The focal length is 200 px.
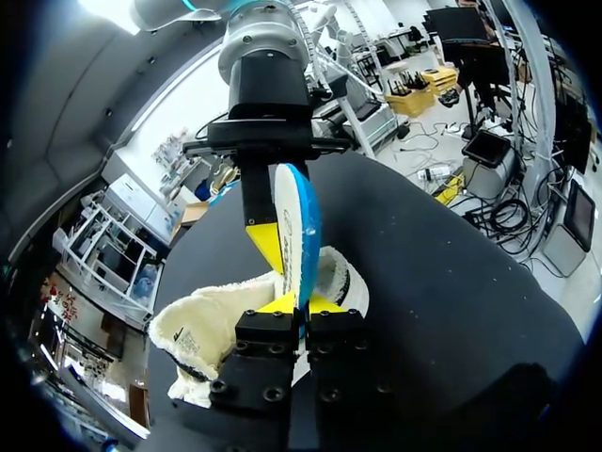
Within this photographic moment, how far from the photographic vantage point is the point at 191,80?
3.07 meters

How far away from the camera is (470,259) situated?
126 millimetres

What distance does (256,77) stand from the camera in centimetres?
11.9

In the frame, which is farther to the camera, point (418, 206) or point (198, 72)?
point (198, 72)

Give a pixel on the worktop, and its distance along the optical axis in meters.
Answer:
[451,282], 0.127 meters

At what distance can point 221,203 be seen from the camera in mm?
592

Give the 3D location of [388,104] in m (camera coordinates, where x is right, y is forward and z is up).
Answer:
(0.745, 1.413, 1.013)

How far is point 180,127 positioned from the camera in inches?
142.25

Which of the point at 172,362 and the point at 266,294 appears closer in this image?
the point at 266,294

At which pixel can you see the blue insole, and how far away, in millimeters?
(298, 227), 88 millimeters

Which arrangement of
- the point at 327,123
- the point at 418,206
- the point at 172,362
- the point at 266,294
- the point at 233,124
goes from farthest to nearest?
the point at 327,123 > the point at 172,362 > the point at 418,206 > the point at 266,294 > the point at 233,124

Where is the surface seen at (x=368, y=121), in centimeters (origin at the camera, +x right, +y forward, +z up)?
(53.8, 143.2, 81.3)

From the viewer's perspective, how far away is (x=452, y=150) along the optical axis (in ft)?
3.65

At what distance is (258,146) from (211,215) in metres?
0.53

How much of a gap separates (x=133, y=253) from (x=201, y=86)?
12.089ft

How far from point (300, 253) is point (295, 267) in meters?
0.01

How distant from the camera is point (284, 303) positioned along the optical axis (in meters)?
0.10

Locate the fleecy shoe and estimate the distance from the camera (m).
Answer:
[215,325], 0.127 m

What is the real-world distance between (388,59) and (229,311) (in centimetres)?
597.4

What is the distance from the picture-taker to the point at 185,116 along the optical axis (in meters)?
3.52
